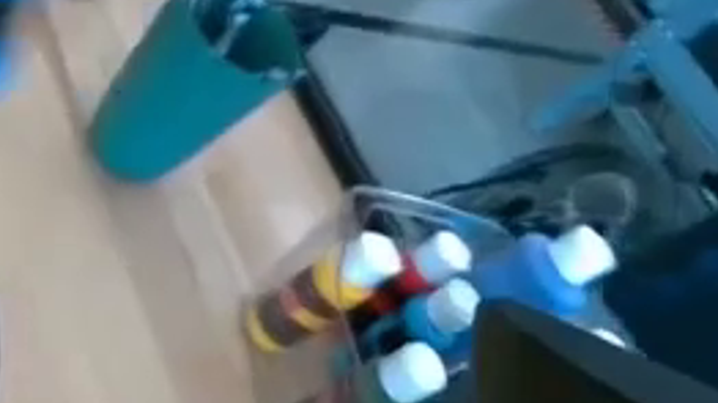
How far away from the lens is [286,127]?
0.70 m

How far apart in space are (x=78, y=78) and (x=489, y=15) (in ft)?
11.43

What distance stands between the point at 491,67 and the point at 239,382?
124.79 inches

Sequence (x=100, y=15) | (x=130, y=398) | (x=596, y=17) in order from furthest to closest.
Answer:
(x=596, y=17) → (x=100, y=15) → (x=130, y=398)

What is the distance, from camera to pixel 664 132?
344.1 cm

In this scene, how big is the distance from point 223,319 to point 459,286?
13.9 centimetres

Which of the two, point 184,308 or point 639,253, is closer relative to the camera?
point 184,308

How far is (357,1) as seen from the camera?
3082 mm

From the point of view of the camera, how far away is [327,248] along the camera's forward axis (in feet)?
1.69

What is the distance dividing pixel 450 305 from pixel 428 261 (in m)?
0.03

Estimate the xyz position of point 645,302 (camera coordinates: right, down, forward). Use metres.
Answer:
(0.847, 0.308, 2.990)

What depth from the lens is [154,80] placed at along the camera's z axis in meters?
0.49

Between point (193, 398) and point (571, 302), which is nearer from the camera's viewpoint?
point (193, 398)

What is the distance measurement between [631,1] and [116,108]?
516.0 cm

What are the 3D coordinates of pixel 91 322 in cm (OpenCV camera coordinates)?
(-14.3, 6.5, 46.1)

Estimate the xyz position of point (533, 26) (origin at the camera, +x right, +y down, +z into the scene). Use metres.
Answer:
(0.737, -0.781, 4.184)

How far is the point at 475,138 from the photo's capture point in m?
3.10

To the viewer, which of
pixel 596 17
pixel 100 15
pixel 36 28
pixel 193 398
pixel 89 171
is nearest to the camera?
pixel 193 398

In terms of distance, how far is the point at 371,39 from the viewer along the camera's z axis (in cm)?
298.5

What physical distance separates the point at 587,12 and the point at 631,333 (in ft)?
7.75

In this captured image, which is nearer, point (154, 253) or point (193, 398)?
point (193, 398)

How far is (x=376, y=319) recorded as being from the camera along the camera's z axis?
0.53m

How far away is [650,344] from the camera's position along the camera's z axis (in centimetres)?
297.9
